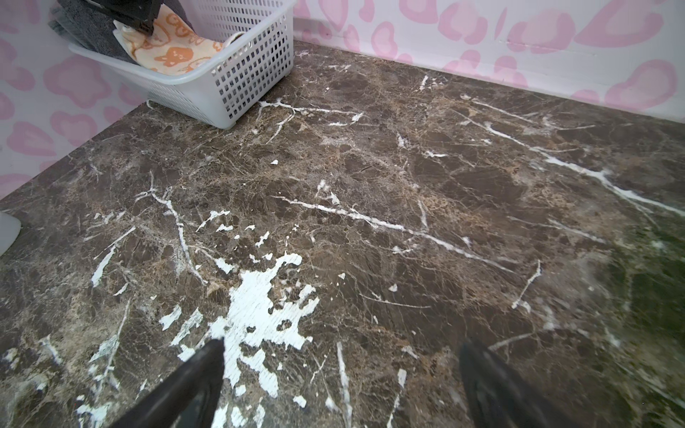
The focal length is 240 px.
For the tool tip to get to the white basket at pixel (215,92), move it 0.170 m left, 0.078 m up and 0.311 m forward.
